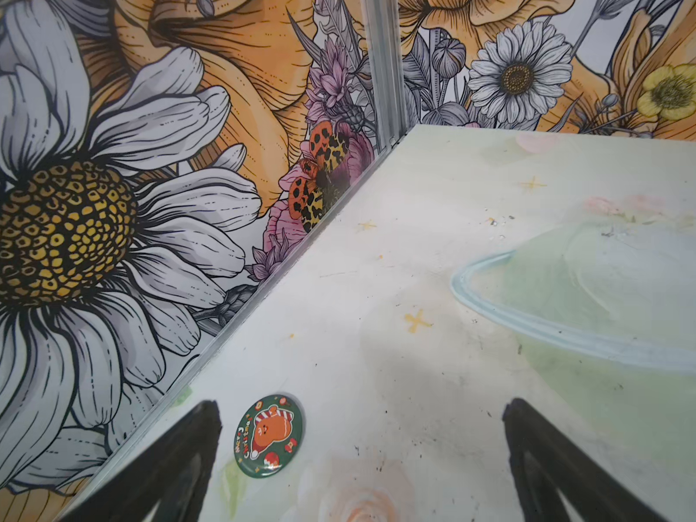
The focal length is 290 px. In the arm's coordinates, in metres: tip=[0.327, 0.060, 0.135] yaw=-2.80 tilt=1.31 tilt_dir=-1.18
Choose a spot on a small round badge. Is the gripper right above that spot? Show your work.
Small round badge: pixel (270, 428)
Going straight down, the gripper lands at: (395, 501)
Error right in the image ≈ -0.087 m
Error up in the image ≈ 0.042 m
Image right, in the arm's axes = (cos(yaw), sin(yaw)) = (cos(-2.80), sin(-2.80)) = (-0.942, -0.335)
Image up, in the arm's axes = (-sin(yaw), cos(yaw)) = (0.335, -0.942)
Move = error right * image right + error up * image up = -0.087 * (-0.942, -0.335) + 0.042 * (0.335, -0.942) = (0.096, -0.010) m
Target = tip + move = (0.327, 0.060) + (0.096, -0.010) = (0.423, 0.050) m
Distance to move = sqrt(0.096^2 + (-0.010)^2) = 0.097 m
Lined up (within 0.02 m)? 0.097 >= 0.02, so no
